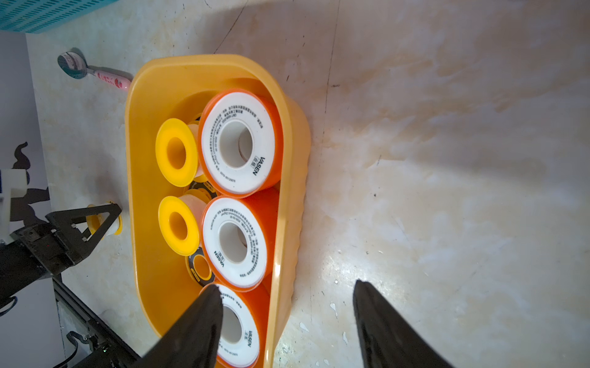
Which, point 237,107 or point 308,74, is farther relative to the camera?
point 308,74

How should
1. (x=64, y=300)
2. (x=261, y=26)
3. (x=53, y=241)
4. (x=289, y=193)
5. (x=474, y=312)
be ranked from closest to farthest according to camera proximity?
1. (x=289, y=193)
2. (x=474, y=312)
3. (x=261, y=26)
4. (x=53, y=241)
5. (x=64, y=300)

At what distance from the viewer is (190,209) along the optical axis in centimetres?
19.2

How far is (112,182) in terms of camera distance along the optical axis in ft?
1.113

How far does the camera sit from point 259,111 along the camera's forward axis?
0.140 meters

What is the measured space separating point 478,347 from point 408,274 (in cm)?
6.1

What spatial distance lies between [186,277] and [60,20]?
0.404 metres

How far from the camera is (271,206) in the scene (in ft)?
0.530

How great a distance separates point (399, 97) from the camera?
0.473 feet

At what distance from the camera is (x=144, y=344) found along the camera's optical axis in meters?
0.373

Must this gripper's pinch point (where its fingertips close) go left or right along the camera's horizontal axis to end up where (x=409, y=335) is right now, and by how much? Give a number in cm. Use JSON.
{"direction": "right", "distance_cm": 3.6}

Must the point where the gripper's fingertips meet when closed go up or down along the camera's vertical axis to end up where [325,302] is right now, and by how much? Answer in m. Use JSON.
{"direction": "down", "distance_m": 0.057}

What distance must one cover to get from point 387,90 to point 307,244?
0.445 ft

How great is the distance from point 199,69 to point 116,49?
0.237m

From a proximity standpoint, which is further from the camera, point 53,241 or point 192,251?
point 53,241

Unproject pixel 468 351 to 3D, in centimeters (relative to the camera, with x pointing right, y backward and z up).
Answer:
(12.9, -14.8, -11.5)

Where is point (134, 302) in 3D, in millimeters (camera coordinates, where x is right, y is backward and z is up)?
(-273, -365, -204)

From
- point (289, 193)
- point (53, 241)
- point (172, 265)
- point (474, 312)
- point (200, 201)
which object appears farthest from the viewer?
point (53, 241)

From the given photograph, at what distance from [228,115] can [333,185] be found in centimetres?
9.8

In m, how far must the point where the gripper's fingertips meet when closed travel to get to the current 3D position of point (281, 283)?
0.042

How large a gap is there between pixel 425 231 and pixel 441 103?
0.082 meters

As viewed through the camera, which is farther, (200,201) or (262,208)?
(200,201)

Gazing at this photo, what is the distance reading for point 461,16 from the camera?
0.409 feet

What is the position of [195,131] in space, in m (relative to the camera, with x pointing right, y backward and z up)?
(-0.083, -0.183, 0.039)

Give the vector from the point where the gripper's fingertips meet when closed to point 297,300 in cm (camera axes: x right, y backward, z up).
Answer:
(0.8, -11.2, -6.4)

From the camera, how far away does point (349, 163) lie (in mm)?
166

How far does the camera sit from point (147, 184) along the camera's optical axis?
0.205 m
